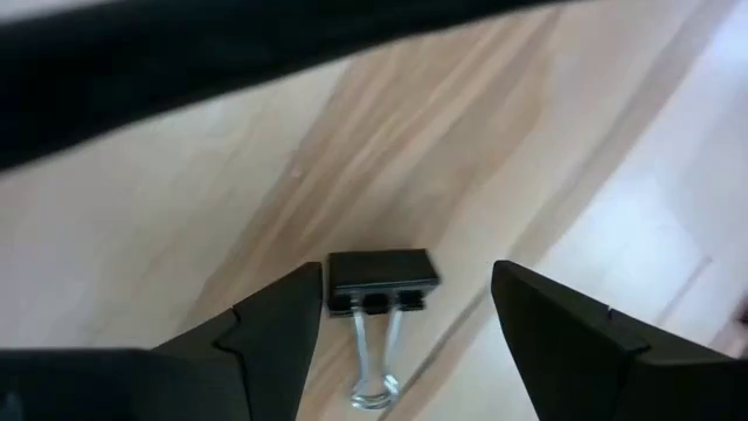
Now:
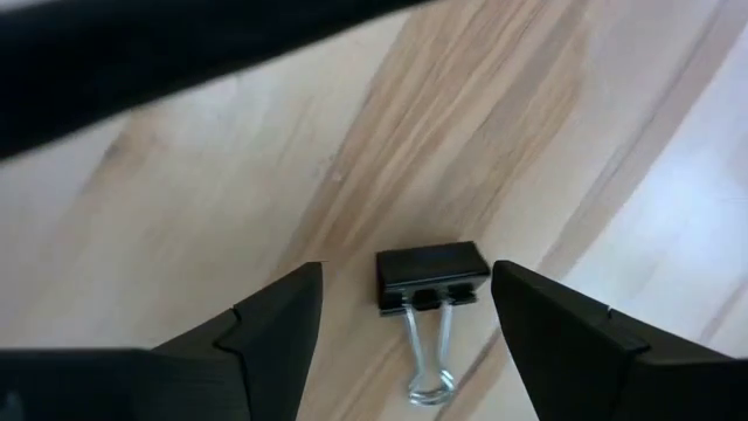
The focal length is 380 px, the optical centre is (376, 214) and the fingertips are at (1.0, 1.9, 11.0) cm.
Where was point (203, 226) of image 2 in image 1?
[151, 215]
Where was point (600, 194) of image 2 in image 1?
[555, 209]
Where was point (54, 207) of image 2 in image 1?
out of view
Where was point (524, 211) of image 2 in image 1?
[478, 222]
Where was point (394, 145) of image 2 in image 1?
[357, 147]
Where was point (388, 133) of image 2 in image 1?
[352, 135]
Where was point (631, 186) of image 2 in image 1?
[583, 204]
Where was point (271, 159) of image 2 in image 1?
[229, 151]
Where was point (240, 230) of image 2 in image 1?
[189, 223]
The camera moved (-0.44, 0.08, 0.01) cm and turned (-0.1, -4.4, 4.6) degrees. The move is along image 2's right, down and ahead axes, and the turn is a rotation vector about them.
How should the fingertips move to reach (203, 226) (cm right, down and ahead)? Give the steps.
In image 1: (151, 215)
Lens distortion: small
Without the rotation = (151, 215) rotated by (0.1, 4.4, -4.6) degrees = (189, 230)
Parallax in x = 189 - 203 = -14 px
Pixels from centre = 189 - 376 = -187 px
Depth = (focal length * move right - pixels from centre * move ahead) / parallax = (380 * (-0.44) - (-187) * 0.01) / (-14) = (-167.2 - (-1.87)) / (-14) = -165.33 / (-14) = 11.8 cm
Right of the camera = (x - centre x) * depth / focal length = (203 - 376) * 11.8 / 380 = -5.4 cm
Down from the camera = (y - centre y) * depth / focal length = (226 - 214) * 11.8 / 380 = 0.4 cm
From the fingertips = (right, down, depth) - fingertips = (-5.4, 0.4, 11.8) - (1.0, 1.9, 11.0) = (-6.4, -1.5, 0.8) cm
Between the fingers? no
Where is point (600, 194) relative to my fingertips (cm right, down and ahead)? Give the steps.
In image 1: (555, 209)
Lens distortion: small
Without the rotation = (555, 209) rotated by (0.1, 4.4, -4.6) degrees = (591, 192)
Parallax in x = 591 - 600 = -9 px, too small to triangulate
Depth by eye ≈ 13.5 cm
Right of the camera = (x - centre x) * depth / focal length = (600 - 376) * 13.5 / 380 = 8.0 cm
Down from the camera = (y - centre y) * depth / focal length = (194 - 214) * 13.5 / 380 = -0.7 cm
From the fingertips = (right, down, depth) - fingertips = (8.0, -0.7, 13.5) - (1.0, 1.9, 11.0) = (7.0, -2.6, 2.5) cm
Between the fingers? no
